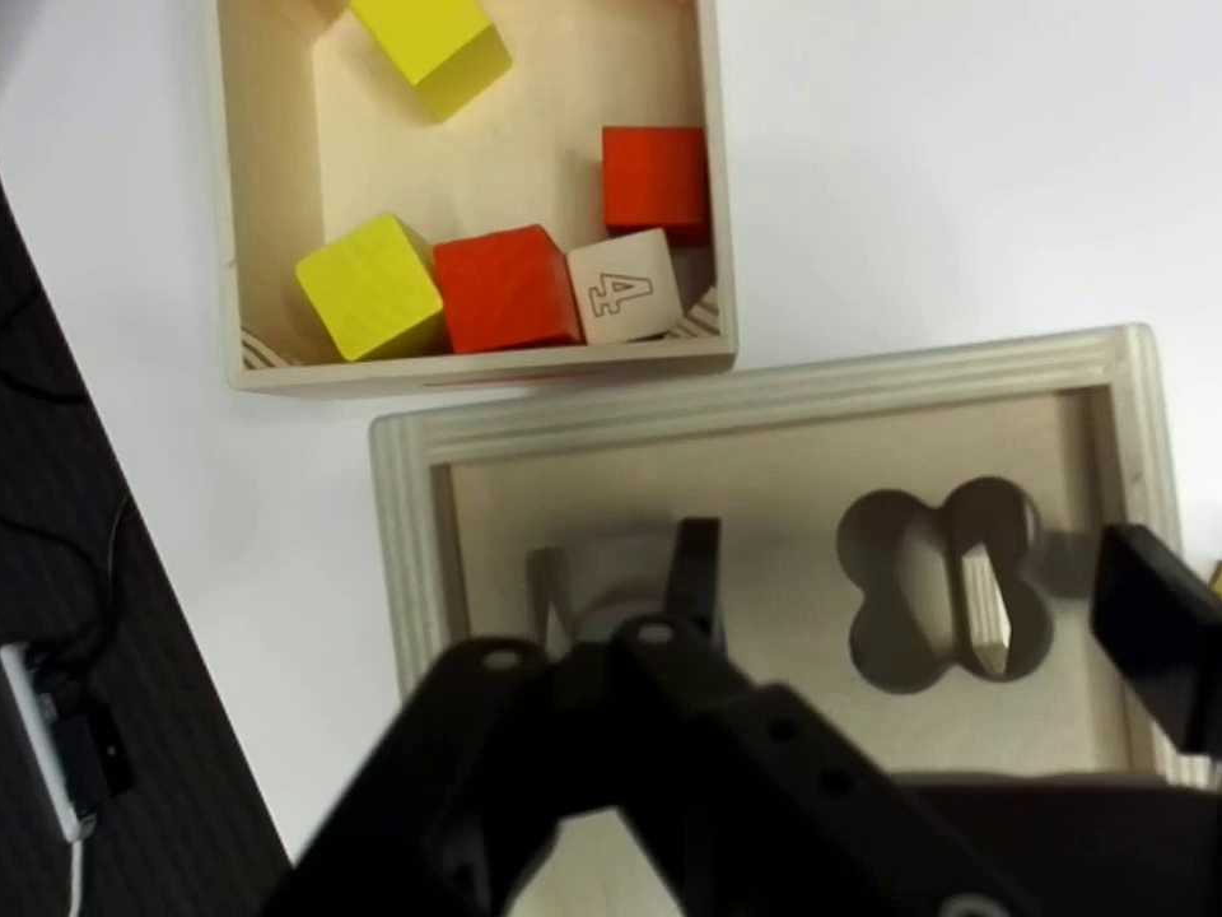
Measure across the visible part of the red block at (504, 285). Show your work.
Real size ~ 2.9 cm
Opposite edges: (494, 233), (517, 346)
Apparent size = sqrt((517 - 494)**2 + (346 - 233)**2) = 115 px
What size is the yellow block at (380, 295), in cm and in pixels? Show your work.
Real size ~ 3.4 cm
Opposite edges: (347, 235), (414, 355)
Apparent size = sqrt((414 - 347)**2 + (355 - 235)**2) = 137 px
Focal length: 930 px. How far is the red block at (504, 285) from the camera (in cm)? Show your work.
Distance = focal length * real size / apparent size = 930 * 2.9 / 115 = 23.5 cm
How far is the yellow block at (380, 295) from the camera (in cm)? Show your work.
Distance = focal length * real size / apparent size = 930 * 3.4 / 137 = 23.1 cm
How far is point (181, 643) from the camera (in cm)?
106.0
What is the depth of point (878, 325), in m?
0.303
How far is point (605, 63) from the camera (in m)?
0.298
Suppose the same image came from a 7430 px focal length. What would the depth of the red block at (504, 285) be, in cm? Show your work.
Distance = focal length * real size / apparent size = 7430 * 2.9 / 115 = 187.4 cm
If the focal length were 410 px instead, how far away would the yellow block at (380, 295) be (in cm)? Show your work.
Distance = focal length * real size / apparent size = 410 * 3.4 / 137 = 10.2 cm
